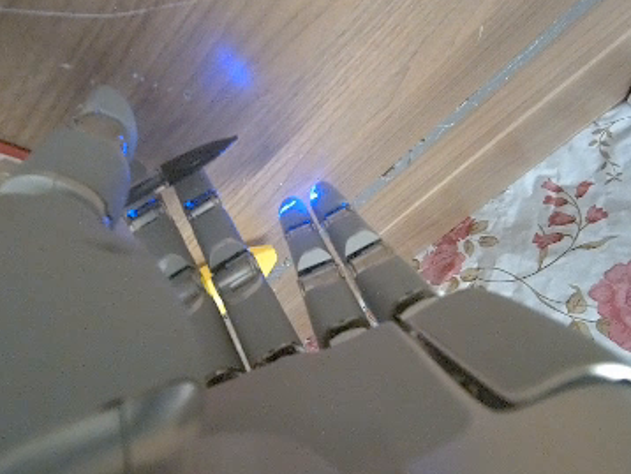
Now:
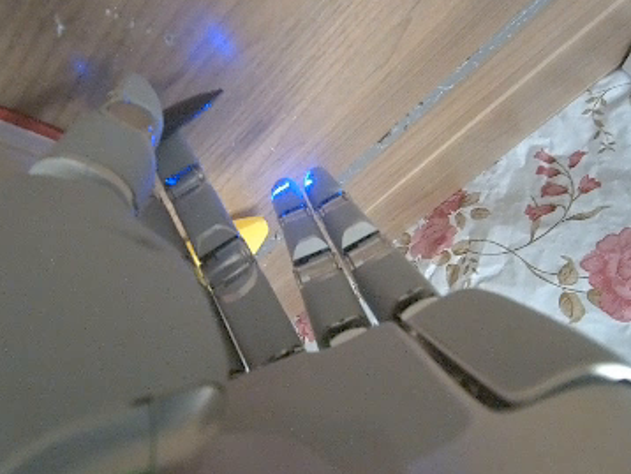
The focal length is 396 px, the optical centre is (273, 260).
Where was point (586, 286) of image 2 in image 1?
[595, 315]
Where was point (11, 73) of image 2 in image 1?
[51, 127]
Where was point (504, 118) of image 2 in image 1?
[509, 151]
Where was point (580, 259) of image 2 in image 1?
[588, 289]
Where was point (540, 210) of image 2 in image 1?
[548, 239]
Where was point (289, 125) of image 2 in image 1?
[297, 163]
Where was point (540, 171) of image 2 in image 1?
[547, 201]
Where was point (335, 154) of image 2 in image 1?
[341, 186]
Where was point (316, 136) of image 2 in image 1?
[322, 172]
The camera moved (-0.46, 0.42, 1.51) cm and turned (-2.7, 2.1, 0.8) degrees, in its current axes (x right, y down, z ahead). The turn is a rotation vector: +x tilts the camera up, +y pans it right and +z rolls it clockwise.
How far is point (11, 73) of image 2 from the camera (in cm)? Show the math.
Match in image 1: (51, 127)
Lens distortion: small, but non-square pixels can throw off triangulation
Depth by eye ≈ 12.7 cm
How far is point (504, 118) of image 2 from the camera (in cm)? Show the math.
Match in image 1: (509, 151)
Lens distortion: small, but non-square pixels can throw off triangulation
Depth by eye ≈ 38.5 cm
